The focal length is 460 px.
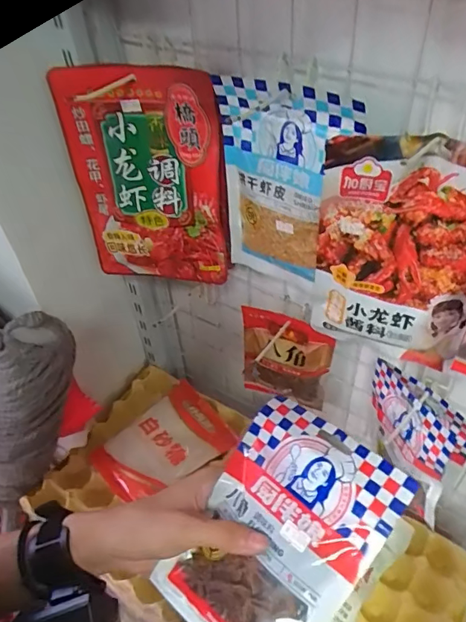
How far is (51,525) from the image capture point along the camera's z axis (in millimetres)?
387

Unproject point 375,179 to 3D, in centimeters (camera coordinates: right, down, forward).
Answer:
(11.9, -11.0, 38.8)

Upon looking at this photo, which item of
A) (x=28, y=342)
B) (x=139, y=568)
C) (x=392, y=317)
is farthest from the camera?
(x=28, y=342)

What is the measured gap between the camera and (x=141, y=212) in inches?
21.84

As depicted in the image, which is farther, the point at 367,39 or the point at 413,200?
the point at 413,200

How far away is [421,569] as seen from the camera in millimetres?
601

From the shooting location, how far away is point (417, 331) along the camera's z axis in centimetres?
47.1

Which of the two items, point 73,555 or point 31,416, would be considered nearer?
point 73,555

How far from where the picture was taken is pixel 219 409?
75.6 centimetres

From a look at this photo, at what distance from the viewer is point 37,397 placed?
544 millimetres

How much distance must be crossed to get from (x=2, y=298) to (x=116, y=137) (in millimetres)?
304

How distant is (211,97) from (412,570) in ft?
2.04

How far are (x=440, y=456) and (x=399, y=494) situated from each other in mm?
178

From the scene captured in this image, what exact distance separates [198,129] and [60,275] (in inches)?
12.81

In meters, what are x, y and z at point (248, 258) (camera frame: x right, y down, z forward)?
(0.020, -0.065, 0.575)

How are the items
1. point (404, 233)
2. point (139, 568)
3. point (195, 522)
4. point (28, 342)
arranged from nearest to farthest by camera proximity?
point (195, 522) → point (139, 568) → point (404, 233) → point (28, 342)

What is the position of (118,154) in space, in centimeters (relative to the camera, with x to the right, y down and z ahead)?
(-12.7, -17.3, 51.2)

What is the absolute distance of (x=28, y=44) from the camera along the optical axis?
0.53 meters

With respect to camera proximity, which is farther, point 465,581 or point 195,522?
point 465,581

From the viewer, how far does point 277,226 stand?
0.48 metres

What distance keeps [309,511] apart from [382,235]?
24.5cm

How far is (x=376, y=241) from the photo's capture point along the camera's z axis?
0.43m

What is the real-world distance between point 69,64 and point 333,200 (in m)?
0.31
